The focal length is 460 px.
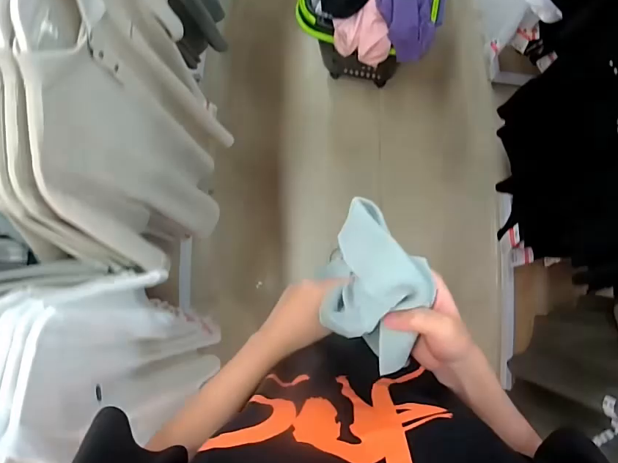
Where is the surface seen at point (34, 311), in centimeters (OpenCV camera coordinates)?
(-31.7, 9.0, 44.9)

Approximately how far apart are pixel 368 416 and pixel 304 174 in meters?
1.278

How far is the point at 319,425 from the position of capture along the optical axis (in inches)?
12.00

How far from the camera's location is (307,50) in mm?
1606

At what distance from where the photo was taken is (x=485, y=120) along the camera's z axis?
58.95 inches

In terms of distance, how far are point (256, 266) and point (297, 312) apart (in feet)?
3.546

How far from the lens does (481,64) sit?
1.510 metres

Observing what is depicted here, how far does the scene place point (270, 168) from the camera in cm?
155.0

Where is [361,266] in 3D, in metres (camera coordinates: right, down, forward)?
(0.037, 0.025, 0.322)

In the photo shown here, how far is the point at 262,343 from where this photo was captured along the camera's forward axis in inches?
18.90

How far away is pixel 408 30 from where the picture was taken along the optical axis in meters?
1.066

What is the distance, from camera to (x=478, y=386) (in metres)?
0.355

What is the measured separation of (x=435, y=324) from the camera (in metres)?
0.317

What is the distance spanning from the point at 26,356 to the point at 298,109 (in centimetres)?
133.7

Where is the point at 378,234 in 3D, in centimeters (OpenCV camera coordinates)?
(4.9, 0.2, 32.0)

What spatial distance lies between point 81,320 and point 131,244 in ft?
0.471
